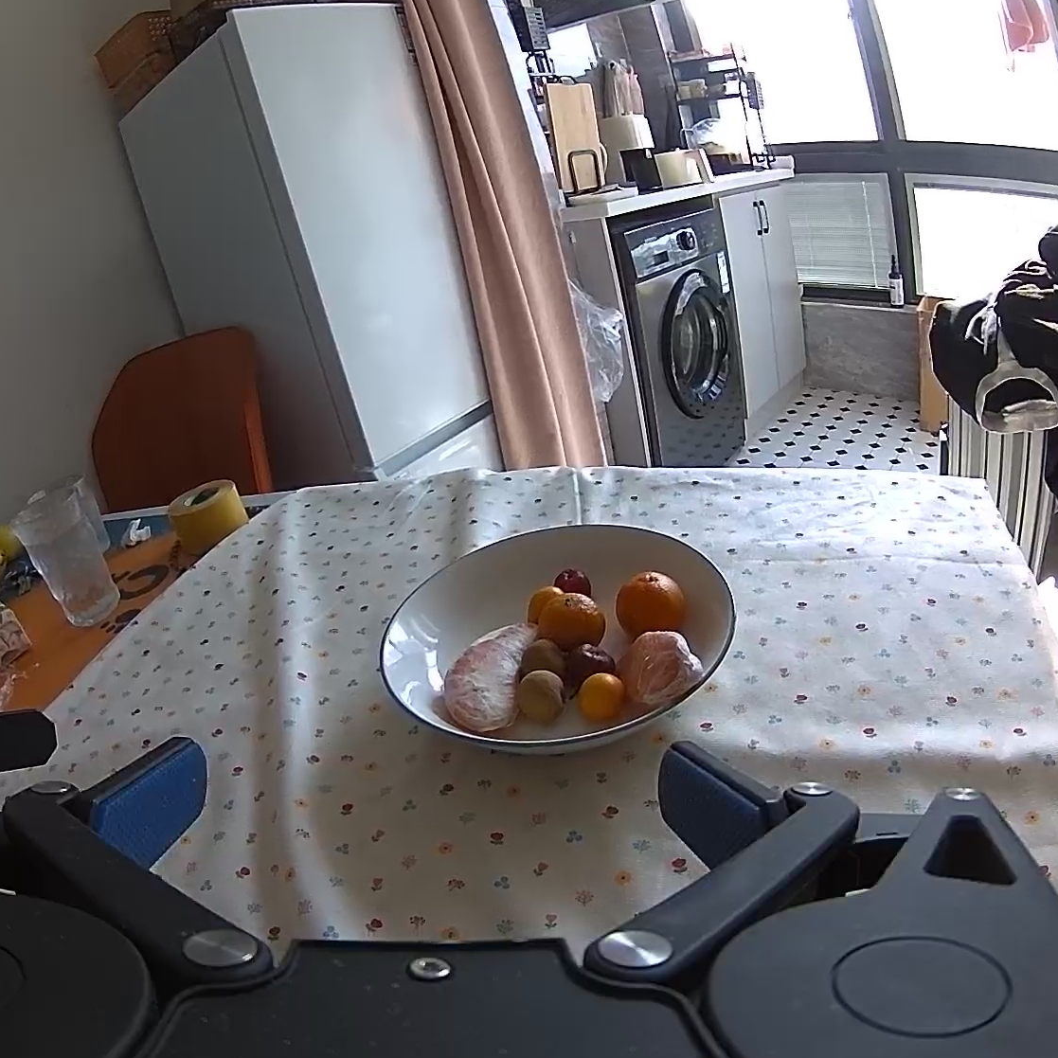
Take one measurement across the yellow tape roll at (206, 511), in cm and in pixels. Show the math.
Physical size ≈ 7.8 cm
Edges: (177, 533), (240, 497)
Size in pixels = √((240 - 177)² + (533 - 497)²) = 73 px
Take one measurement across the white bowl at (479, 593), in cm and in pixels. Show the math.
Physical size ≈ 20.4 cm
Edges: (386, 683), (731, 597)
Size in pixels = √((731 - 386)² + (683 - 597)²) = 356 px
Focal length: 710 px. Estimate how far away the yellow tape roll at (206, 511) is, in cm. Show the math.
Distance from the camera = focal length · physical size / size in pixels = 710 · 7.8 / 73 = 75.9 cm
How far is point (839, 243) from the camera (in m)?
2.244
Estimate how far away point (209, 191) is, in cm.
114.2
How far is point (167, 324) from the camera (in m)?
1.449
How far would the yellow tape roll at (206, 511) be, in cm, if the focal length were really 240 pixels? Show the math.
Distance from the camera = focal length · physical size / size in pixels = 240 · 7.8 / 73 = 25.6 cm
